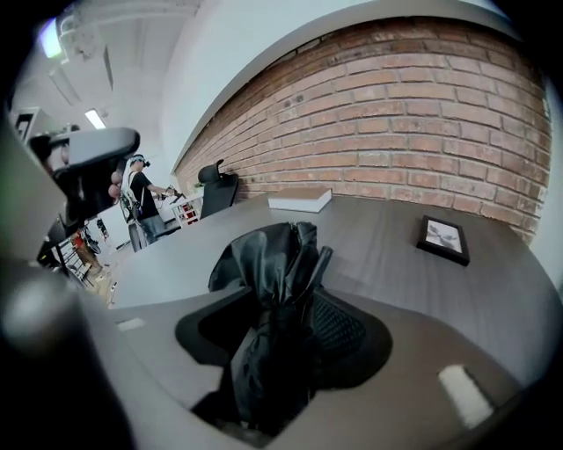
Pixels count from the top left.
Can you tell how far the point at (230, 125) is from the camera? A rough figure will do.
=> ~79 cm
I want to know how far the point at (199, 187) is from the camera. A rough figure will do.
=> ~147 cm
Depth order question: does the point at (339, 229) come after the point at (391, 267) going away from the camera?
=> yes
The point at (378, 264) nearer to the lens than the point at (274, 223)?
=> yes
